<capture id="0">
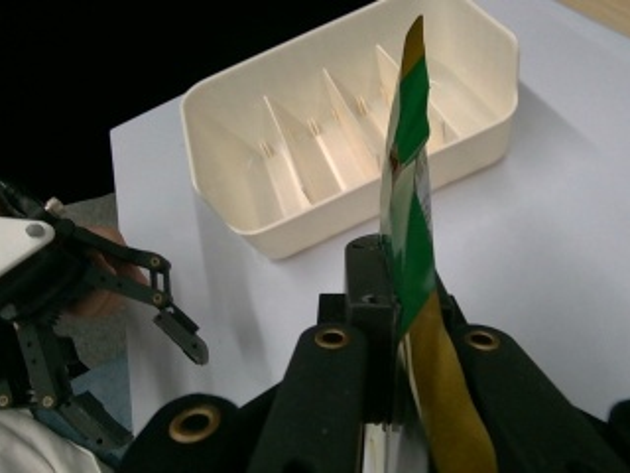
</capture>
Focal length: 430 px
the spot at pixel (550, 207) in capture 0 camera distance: 11.5 in
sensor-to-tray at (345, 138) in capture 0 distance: 15.7 in
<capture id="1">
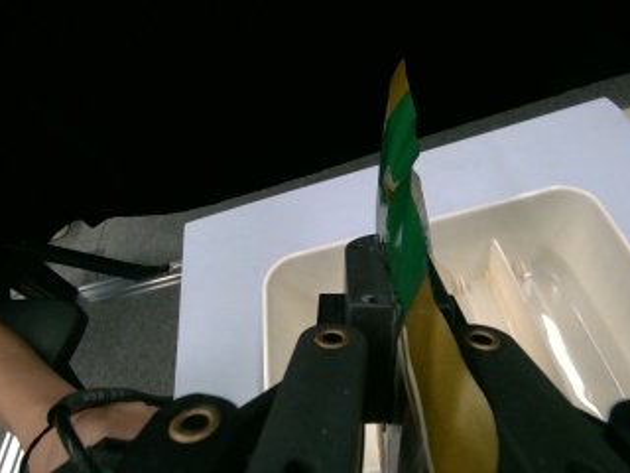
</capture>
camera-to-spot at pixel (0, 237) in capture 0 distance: 8.5 in
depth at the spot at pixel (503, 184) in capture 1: 16.4 in
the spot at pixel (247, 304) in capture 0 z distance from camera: 13.1 in
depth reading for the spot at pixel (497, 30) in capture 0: 11.2 in
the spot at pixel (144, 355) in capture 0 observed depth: 13.2 in
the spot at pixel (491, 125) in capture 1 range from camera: 47.5 in
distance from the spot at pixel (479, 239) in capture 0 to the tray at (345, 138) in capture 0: 6.4 in
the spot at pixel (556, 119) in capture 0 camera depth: 13.3 in
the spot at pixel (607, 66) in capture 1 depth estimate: 43.0 in
